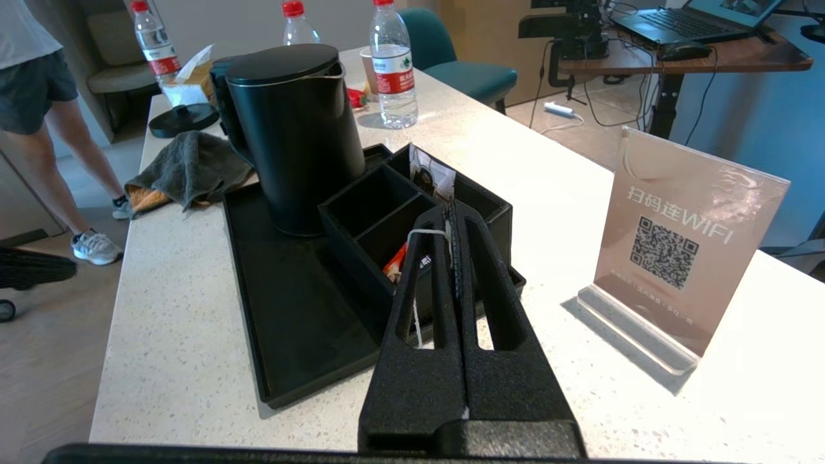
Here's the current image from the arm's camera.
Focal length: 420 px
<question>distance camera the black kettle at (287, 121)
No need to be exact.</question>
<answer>around 42 centimeters</answer>
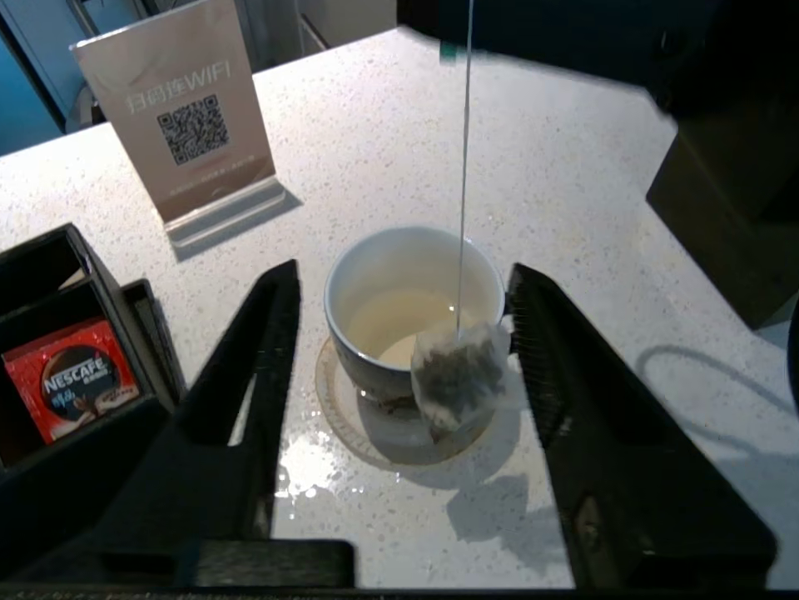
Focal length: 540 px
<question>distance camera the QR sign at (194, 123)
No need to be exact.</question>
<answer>around 38 centimeters</answer>
